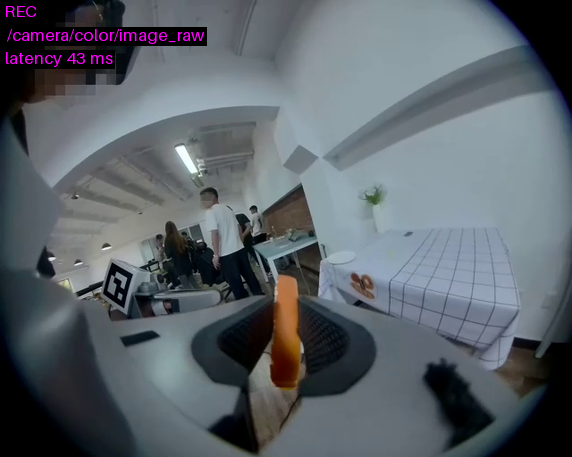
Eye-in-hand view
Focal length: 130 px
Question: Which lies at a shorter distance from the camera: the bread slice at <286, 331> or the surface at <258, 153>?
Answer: Of the bread slice at <286, 331> and the surface at <258, 153>, the lower depth value goes to the bread slice at <286, 331>.

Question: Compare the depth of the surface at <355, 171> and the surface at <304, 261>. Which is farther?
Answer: Between the surface at <304, 261> and the surface at <355, 171>, the one that lies farther from the camera is the surface at <304, 261>.

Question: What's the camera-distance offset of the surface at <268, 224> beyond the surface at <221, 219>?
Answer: The surface at <268, 224> sits deeper in the scene than the surface at <221, 219>, by 260 cm.

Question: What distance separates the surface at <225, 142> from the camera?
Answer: Relative to the camera, the surface at <225, 142> sits at a depth of 272 cm.

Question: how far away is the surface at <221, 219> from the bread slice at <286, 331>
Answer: In the real scene, the bread slice at <286, 331> and the surface at <221, 219> are separated by 158 cm, point to point.

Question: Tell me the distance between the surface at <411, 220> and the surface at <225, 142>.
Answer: Between the surface at <411, 220> and the surface at <225, 142>, the distance is 363 cm.

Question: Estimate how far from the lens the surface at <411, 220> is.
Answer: From the lens, the surface at <411, 220> is about 69 cm away.

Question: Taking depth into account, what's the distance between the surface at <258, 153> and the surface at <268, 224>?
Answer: The real-world distance between the surface at <258, 153> and the surface at <268, 224> is approximately 205 cm.

